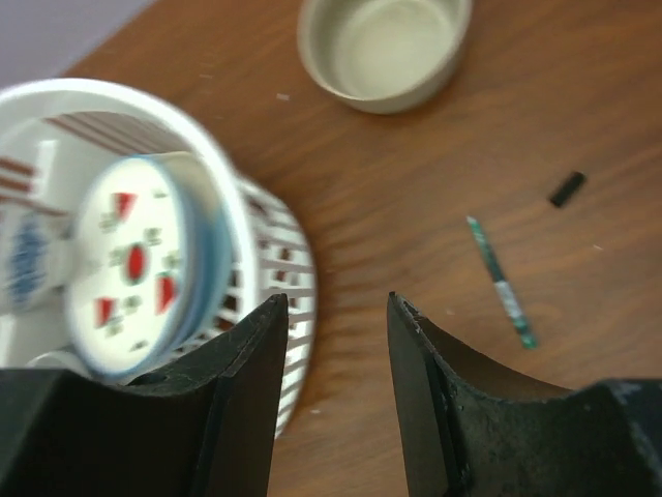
**Sideways, where's the white basket at pixel x=60, y=124 compared to the fingertips?
(a) left: 26.8 cm
(b) right: 26.8 cm**
(a) left: 26.8 cm

**whats the distance gripper tips -> the dark green pen at pixel x=504, y=290
(a) 12.9 cm
(b) 44.1 cm
(c) 23.9 cm**
(c) 23.9 cm

**how far till the fingertips are even with the white basket at pixel x=60, y=124
(a) 14.8 cm
(b) 26.2 cm**
(b) 26.2 cm

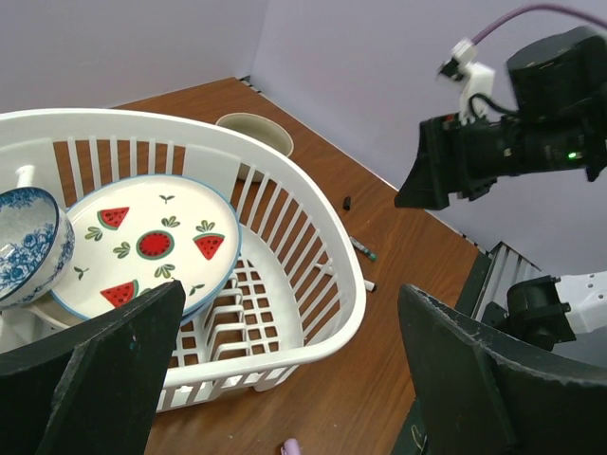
**Sideways, where's the white ribbed basket at pixel x=285, y=313 compared to the fingertips?
(a) right: 2.2 cm
(b) left: 2.2 cm**
(b) left: 2.2 cm

**how far till the fingertips are even with the white ribbed basket at pixel x=285, y=313
(a) 3.7 cm
(b) 7.8 cm
(c) 16.6 cm**
(c) 16.6 cm

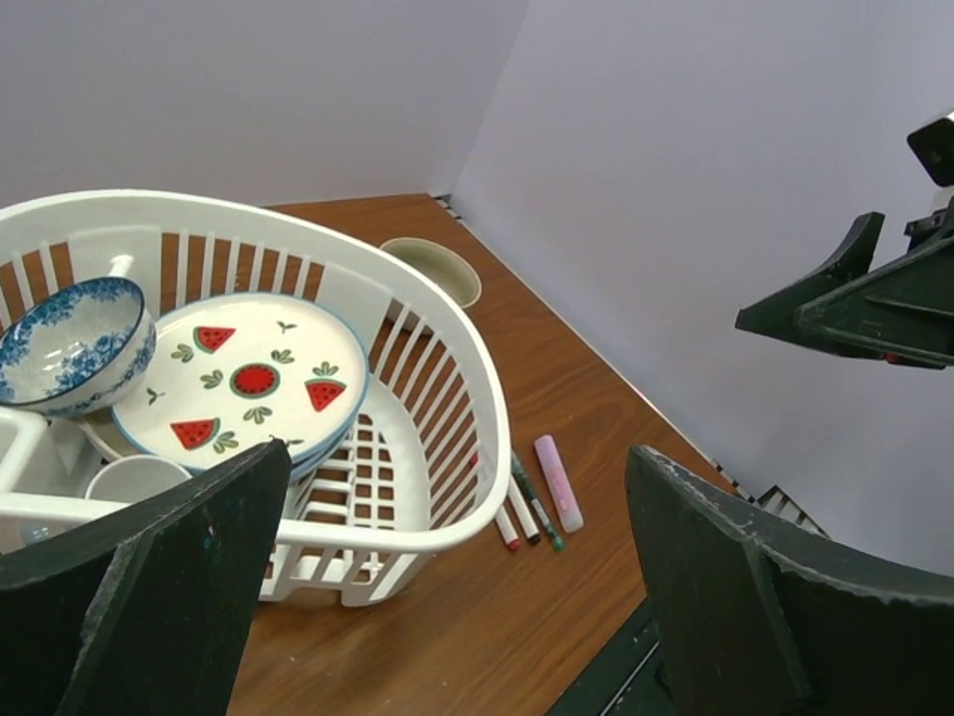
**Sideways, where's the white basket at pixel x=398, y=495 compared to the fingertips?
(a) right: 7.6 cm
(b) left: 7.6 cm**
(b) left: 7.6 cm

**how far till the fingertips are even with the small cup at pixel x=137, y=478
(a) 24.1 cm
(b) 93.7 cm
(c) 47.5 cm
(d) 12.2 cm**
(d) 12.2 cm

